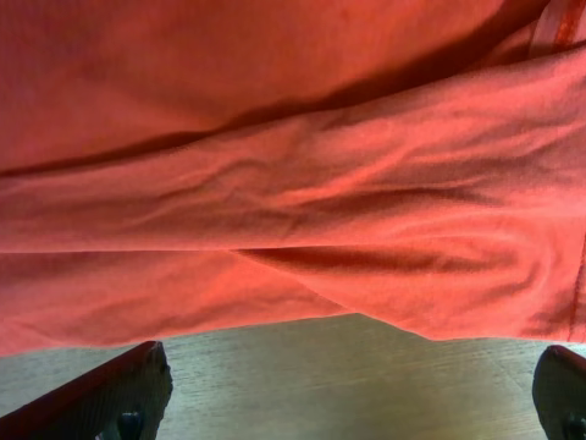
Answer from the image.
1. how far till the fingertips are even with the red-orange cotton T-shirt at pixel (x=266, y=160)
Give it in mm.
112 mm.
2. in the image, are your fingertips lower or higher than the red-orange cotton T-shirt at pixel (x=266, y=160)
Lower.
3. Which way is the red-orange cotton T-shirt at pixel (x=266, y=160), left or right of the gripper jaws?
Left.
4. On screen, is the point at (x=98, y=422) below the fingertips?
Yes.
